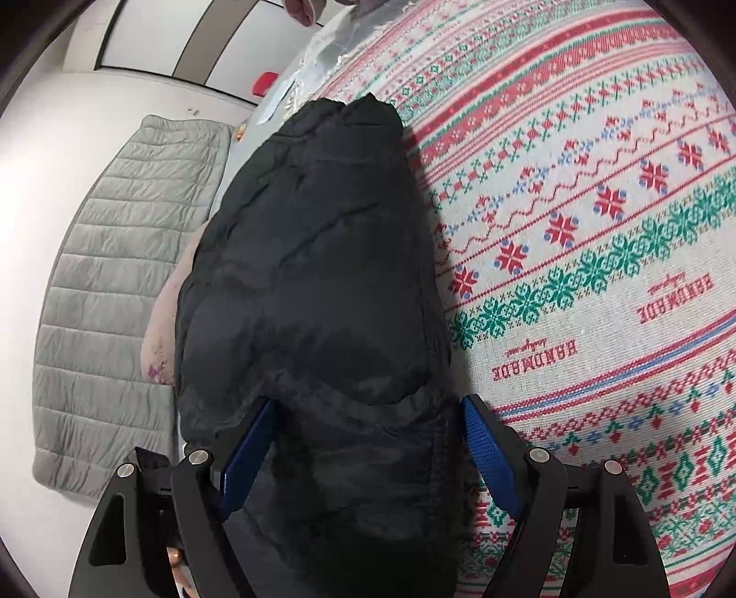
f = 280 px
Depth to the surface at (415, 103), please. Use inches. 6.6 in
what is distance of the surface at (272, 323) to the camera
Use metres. 0.117 m
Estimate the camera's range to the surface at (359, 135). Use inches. 5.3 in
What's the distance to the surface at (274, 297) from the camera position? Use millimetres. 121 mm
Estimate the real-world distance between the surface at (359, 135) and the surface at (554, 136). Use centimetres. 10.4 cm
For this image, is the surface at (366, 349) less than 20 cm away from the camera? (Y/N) Y
